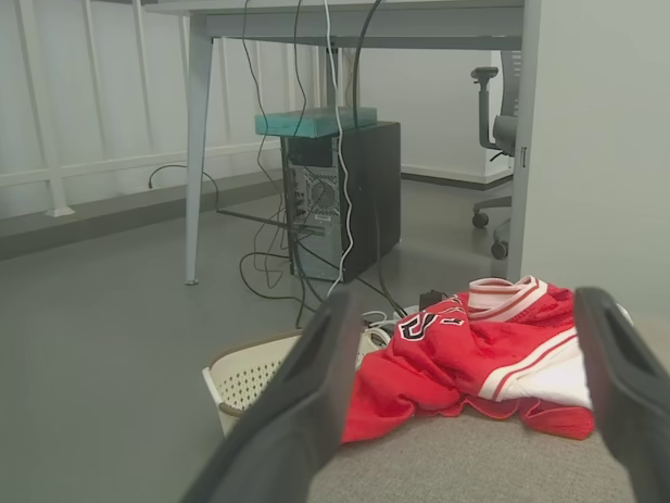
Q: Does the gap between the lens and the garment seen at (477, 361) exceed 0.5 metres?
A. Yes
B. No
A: B
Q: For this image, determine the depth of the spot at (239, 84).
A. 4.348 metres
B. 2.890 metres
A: B
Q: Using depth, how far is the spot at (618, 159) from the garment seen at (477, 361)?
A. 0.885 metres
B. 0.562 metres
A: B
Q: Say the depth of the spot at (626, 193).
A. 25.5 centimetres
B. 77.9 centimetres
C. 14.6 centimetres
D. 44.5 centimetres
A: B
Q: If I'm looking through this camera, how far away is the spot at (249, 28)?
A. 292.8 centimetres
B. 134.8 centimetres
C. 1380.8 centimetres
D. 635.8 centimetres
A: B
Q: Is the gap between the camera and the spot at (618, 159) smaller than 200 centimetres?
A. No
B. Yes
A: B
